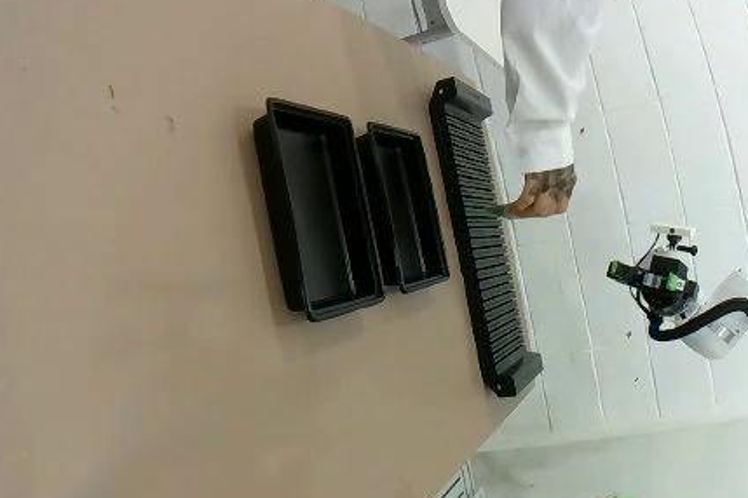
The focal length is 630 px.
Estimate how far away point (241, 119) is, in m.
0.486
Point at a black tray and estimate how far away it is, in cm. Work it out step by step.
Pixel: (304, 143)
Endpoints: (298, 105), (337, 315)
Apparent span = √((337 - 298)² + (315 - 105)²) = 214 px
Physical span ≈ 18.9 cm
Depth = focal length · physical span / apparent span = 630 · 18.9 / 214 = 55.6 cm
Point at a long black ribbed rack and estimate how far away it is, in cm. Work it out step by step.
Pixel: (459, 108)
Endpoints: (454, 79), (517, 395)
Apparent span = √((517 - 454)² + (395 - 79)²) = 322 px
Physical span ≈ 47.3 cm
Depth = focal length · physical span / apparent span = 630 · 47.3 / 322 = 92.5 cm
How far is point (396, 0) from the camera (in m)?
2.103
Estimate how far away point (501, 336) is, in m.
0.953
